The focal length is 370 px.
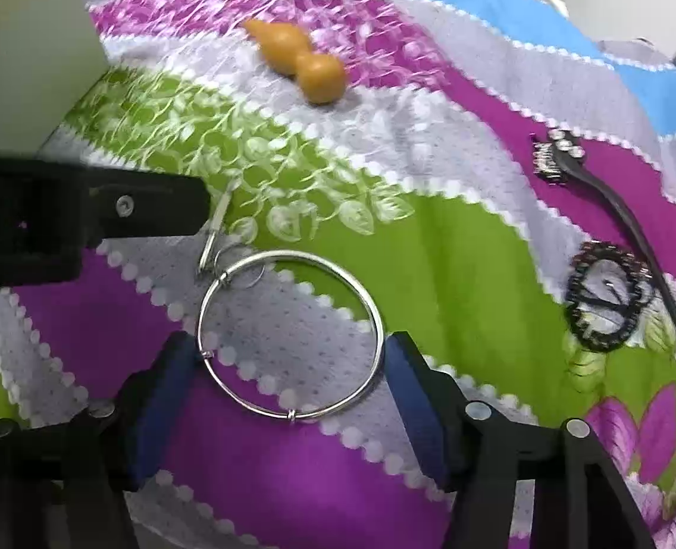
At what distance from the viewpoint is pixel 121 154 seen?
14.8 cm

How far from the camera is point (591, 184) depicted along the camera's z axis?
0.16 meters

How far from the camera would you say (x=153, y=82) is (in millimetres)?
164

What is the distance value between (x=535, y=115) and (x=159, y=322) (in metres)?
0.23

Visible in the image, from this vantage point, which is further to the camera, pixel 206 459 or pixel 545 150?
pixel 545 150

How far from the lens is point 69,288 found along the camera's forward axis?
122mm

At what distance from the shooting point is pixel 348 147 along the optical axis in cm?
16.6

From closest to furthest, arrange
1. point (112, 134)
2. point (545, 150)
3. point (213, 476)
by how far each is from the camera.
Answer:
point (213, 476), point (112, 134), point (545, 150)

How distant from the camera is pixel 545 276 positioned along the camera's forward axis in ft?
0.49

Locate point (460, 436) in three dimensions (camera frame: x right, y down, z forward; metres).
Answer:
(0.030, 0.038, 0.077)

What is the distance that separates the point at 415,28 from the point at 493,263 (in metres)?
0.14

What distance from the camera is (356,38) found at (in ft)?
0.59

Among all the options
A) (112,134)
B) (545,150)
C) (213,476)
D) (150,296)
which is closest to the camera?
(213,476)

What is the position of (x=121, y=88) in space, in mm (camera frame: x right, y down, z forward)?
(-127, -111, 170)

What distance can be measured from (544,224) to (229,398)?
0.528 ft

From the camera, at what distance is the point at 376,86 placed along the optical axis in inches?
6.85

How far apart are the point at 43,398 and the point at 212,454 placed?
0.07 meters

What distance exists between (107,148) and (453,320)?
180mm

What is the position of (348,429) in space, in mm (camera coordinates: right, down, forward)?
(5, 51, 114)

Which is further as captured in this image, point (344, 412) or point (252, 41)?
point (252, 41)

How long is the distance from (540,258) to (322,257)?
9.7cm

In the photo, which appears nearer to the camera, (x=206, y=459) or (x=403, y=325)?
(x=206, y=459)

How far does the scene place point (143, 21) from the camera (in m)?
0.20
